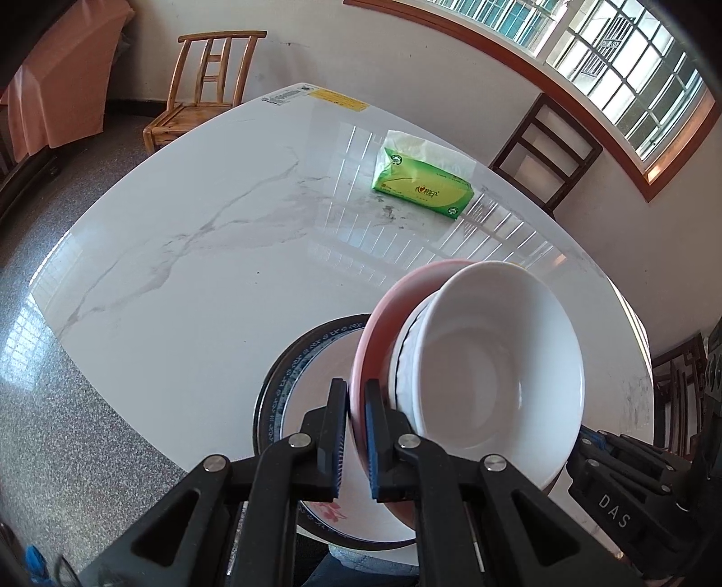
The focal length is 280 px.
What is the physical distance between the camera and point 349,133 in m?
0.419

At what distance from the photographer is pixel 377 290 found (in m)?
0.285

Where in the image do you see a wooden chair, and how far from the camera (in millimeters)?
(202, 104), 818 millimeters

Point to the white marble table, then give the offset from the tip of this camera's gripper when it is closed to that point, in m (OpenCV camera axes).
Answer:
[180,252], offset (-0.182, -0.097, 0.111)

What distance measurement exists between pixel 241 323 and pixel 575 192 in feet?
4.392

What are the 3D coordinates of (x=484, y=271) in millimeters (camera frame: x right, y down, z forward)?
(63, -20, 125)

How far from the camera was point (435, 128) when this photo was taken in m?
0.913

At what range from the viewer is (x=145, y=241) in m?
0.234

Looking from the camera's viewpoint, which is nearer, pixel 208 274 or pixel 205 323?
pixel 205 323

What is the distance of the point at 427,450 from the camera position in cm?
7.3

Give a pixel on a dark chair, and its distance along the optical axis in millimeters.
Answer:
(548, 154), 788 millimeters

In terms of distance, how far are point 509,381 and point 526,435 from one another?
0.038 m

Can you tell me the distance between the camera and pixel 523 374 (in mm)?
150

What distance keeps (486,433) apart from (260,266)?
0.241 meters

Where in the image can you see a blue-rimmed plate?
(289,384)

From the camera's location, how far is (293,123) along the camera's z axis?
396mm

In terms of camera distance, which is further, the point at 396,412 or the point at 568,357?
the point at 568,357

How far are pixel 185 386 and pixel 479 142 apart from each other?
3.962 ft

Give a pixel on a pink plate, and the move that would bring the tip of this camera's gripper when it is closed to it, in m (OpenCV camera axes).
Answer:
(376, 333), offset (0.009, -0.025, -0.008)

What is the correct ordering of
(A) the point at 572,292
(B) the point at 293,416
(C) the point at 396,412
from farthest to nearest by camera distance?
(A) the point at 572,292, (B) the point at 293,416, (C) the point at 396,412

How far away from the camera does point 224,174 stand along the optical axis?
0.303 meters

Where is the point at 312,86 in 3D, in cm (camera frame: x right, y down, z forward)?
(-10.7, -54.8, 50.1)

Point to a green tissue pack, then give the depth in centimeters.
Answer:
[422,186], 32.8 centimeters
